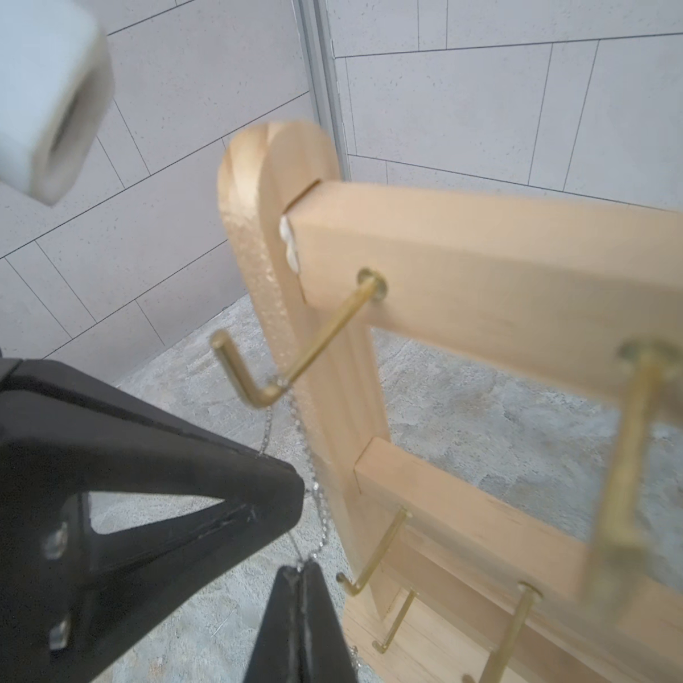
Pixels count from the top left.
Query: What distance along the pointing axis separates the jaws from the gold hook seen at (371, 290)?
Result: 5 mm
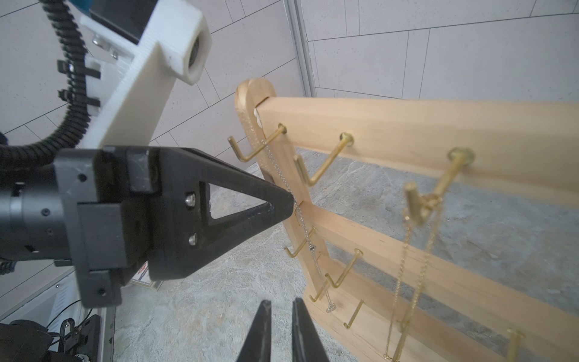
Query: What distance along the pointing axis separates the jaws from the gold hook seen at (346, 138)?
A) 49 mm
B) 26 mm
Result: B
